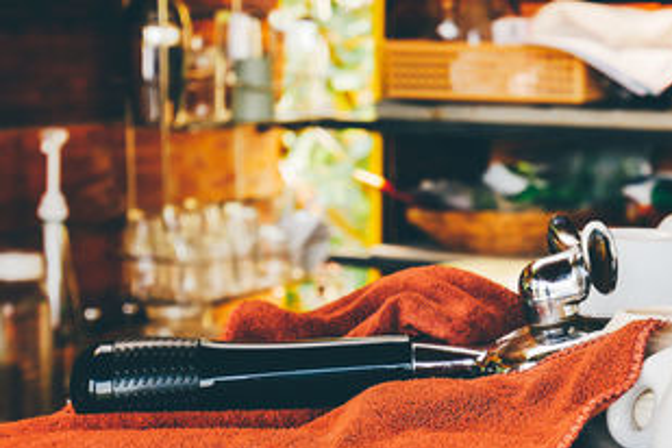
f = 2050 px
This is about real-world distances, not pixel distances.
<question>distance between the spot at pixel (x=105, y=364) and the spot at pixel (x=177, y=355)? A rough figure will do. Answer in a sentence.</question>
<answer>They're about 1 inch apart.</answer>
<question>camera to the spot at pixel (x=431, y=444) distance pls
A rough figure will do. Tell me briefly.</question>
<answer>Around 29 inches.</answer>
<question>camera to the black rubber handle grip seen at (x=231, y=375) distance pls
A rough figure will do. Tell me briefly.</question>
<answer>About 31 inches from the camera.</answer>
<question>How far off is the black rubber handle grip seen at (x=231, y=375) from the spot at pixel (x=292, y=396)? A rough figure will do. Tell me briefly.</question>
<answer>About 1 inch apart.</answer>
<question>depth from camera for the spot at pixel (x=105, y=364)
A rough figure will do. Tell me briefly.</question>
<answer>Depth: 31 inches.</answer>
<question>please estimate depth for the spot at pixel (x=177, y=355)
A rough figure will do. Tell me briefly.</question>
<answer>Roughly 31 inches from the viewpoint.</answer>
<question>Could you estimate how far the spot at pixel (x=292, y=396) is from the camera? A rough figure will do. Answer in a sentence.</question>
<answer>That's 31 inches.</answer>
